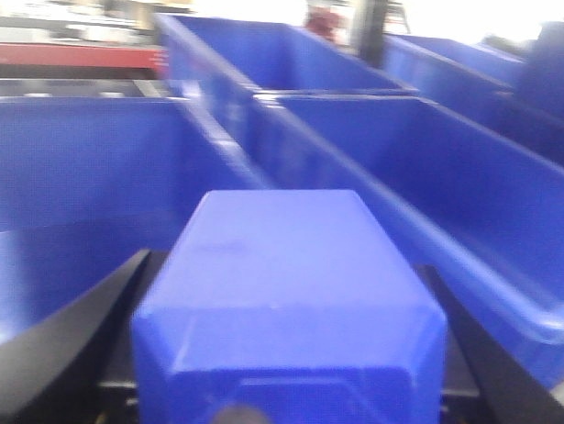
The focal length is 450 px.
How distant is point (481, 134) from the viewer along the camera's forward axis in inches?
27.53

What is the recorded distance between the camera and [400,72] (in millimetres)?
1160

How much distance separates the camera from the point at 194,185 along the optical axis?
0.612m

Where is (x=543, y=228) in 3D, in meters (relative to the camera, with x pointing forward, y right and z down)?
(0.620, 0.351, 0.022)

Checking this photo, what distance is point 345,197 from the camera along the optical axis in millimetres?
120

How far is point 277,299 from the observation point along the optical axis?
7.5 centimetres

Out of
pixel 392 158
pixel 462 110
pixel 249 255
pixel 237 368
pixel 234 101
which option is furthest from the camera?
pixel 462 110

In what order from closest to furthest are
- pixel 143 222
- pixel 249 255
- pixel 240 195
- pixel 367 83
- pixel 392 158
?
pixel 249 255 < pixel 240 195 < pixel 143 222 < pixel 392 158 < pixel 367 83

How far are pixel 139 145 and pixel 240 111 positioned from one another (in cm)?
18.7

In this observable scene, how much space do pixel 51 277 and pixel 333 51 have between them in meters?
0.740

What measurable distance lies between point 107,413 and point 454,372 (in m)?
0.061

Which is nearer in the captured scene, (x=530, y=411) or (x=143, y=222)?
(x=530, y=411)

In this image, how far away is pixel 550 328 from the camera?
0.316 m

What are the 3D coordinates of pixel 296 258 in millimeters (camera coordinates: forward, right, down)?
(89, 3, 9)

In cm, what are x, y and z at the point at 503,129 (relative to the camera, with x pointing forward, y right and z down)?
(93.3, 45.3, -16.9)

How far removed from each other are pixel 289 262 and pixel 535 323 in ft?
0.969

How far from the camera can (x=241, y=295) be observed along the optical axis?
76 mm

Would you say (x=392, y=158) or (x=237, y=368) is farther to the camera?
(x=392, y=158)

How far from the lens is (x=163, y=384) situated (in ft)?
0.211

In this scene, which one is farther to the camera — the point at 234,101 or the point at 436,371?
the point at 234,101

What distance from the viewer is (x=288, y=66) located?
114.2cm

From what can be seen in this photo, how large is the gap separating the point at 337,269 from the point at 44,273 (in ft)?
1.627

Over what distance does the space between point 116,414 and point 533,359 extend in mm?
335
